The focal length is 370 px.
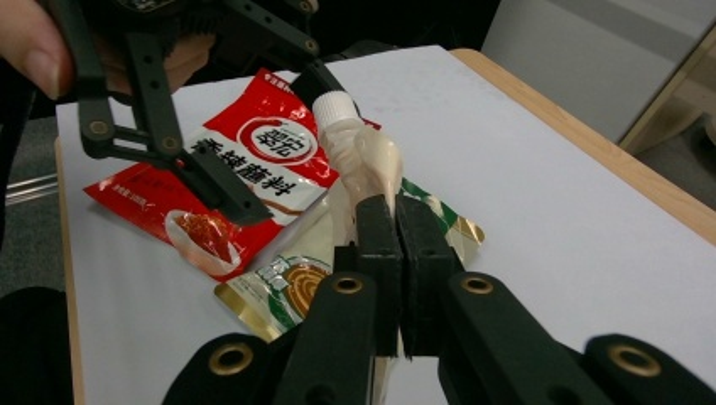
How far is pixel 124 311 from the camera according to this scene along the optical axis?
0.803 ft

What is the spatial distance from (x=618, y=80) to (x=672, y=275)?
1214 millimetres

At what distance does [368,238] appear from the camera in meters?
0.080

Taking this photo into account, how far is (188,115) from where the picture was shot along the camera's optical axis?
15.35 inches

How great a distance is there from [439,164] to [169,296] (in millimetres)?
270

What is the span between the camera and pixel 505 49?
1.533 meters

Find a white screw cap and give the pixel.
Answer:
(335, 108)

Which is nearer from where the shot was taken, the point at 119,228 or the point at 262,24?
the point at 262,24

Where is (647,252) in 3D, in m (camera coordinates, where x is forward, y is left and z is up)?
(0.325, -0.259, -0.045)

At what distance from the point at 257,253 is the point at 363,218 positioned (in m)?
0.205

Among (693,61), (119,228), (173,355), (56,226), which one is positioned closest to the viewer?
(173,355)

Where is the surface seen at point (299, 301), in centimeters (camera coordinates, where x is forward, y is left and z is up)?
(24.5, 3.8, -6.6)

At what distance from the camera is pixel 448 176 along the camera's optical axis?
36.6 centimetres

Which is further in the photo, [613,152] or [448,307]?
[613,152]

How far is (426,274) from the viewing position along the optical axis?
7.3 cm

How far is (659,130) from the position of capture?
1382 mm

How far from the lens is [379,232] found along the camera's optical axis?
0.082m

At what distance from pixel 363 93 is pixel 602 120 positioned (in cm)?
126.1
